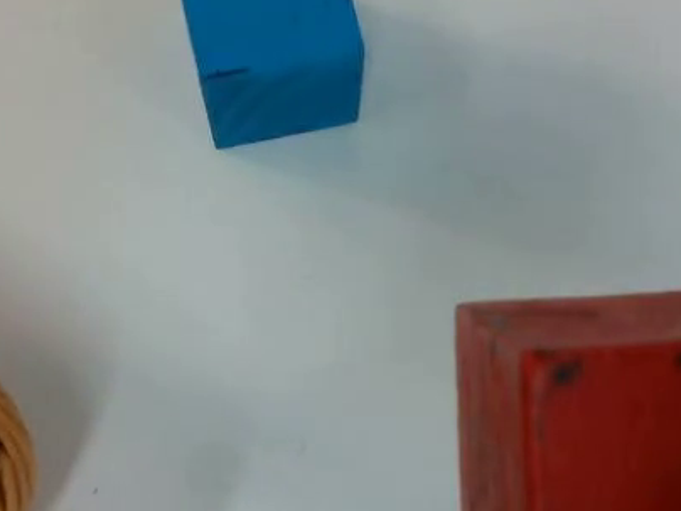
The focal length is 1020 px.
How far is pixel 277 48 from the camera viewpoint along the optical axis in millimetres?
307

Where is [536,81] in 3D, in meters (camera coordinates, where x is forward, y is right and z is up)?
(0.363, 0.067, 0.059)

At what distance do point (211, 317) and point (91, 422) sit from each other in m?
0.050

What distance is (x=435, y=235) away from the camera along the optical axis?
343 mm

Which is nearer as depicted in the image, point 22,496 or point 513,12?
point 22,496

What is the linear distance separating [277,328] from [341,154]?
0.212 feet

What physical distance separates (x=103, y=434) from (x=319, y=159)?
0.116m

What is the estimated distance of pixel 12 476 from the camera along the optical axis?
9.96 inches

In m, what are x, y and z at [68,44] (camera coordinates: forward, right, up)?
(0.360, -0.094, 0.072)

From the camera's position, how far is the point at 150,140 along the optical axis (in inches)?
13.79

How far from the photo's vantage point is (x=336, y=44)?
0.309 metres

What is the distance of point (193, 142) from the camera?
13.80 inches

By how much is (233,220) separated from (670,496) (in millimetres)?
262

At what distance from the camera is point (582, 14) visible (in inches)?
14.66

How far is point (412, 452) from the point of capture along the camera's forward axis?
0.319 m

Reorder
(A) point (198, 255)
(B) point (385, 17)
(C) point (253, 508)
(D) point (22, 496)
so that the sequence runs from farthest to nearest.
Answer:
(B) point (385, 17) > (A) point (198, 255) > (C) point (253, 508) > (D) point (22, 496)

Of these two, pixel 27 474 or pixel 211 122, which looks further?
pixel 211 122

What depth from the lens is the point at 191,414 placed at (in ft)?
1.052

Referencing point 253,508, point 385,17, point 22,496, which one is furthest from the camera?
point 385,17

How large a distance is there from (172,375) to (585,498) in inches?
9.71

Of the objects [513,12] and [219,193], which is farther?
[513,12]

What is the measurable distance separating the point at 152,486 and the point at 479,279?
4.91 inches

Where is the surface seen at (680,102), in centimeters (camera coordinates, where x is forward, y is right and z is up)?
(36.3, 11.6, 5.2)
